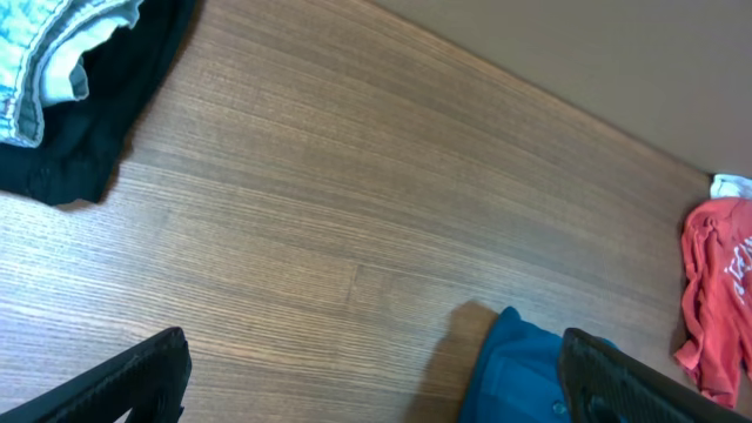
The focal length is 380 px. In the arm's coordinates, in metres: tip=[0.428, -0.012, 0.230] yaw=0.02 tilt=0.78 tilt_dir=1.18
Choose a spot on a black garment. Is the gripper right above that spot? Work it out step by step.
Black garment: pixel (82, 131)
Where the gripper would land: (266, 317)
Gap right in the image ≈ -0.139 m
Gap up in the image ≈ 0.128 m
Image right, in the arm's axes = (cos(yaw), sin(yaw)) = (cos(0.02), sin(0.02)) = (1.000, 0.020)
Image up, in the arm's axes = (-sin(yaw), cos(yaw)) = (-0.020, 1.000)
Move = gap right × image right + gap up × image up = -0.139 × (1.000, 0.020) + 0.128 × (-0.020, 1.000) = (-0.142, 0.125) m
Goal = tip + move = (0.428, -0.012) + (-0.142, 0.125) = (0.286, 0.113) m
Distance to move = √((-0.142)² + 0.125²) = 0.189 m
Lined up (within 0.02 m)? 0.189 ≥ 0.02, so no
